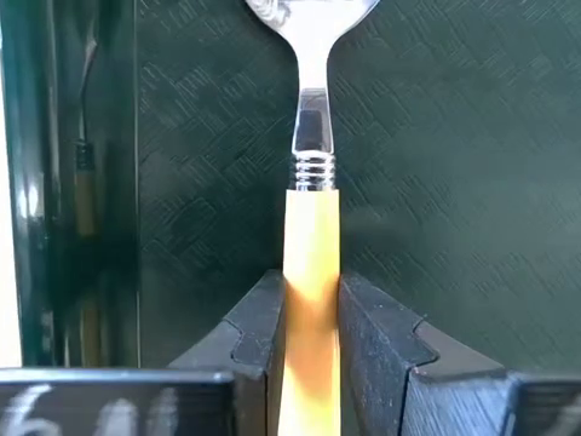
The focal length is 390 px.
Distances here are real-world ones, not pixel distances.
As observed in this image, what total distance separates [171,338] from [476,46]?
11.8 cm

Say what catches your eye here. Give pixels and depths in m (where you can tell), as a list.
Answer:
- bowl (312, 11)
- spoon (312, 182): 0.098 m

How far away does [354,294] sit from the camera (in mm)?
88

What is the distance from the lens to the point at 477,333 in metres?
0.13

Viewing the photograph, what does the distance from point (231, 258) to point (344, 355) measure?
0.04 m

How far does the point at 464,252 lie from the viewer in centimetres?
12.2

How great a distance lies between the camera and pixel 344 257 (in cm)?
11.5

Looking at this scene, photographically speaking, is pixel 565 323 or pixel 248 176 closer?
pixel 248 176

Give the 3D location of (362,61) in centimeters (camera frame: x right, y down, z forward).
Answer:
(1.9, -4.2, 10.5)

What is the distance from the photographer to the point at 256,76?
0.10 meters

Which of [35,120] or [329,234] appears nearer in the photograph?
[35,120]

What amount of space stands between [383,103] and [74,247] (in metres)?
0.09

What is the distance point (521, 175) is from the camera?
120 millimetres

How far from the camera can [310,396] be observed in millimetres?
101

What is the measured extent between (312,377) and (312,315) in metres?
0.02

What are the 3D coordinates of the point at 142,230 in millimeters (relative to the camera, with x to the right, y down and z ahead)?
(-39, 3, 102)

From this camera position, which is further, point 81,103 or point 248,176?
point 248,176

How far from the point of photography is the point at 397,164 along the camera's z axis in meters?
0.11
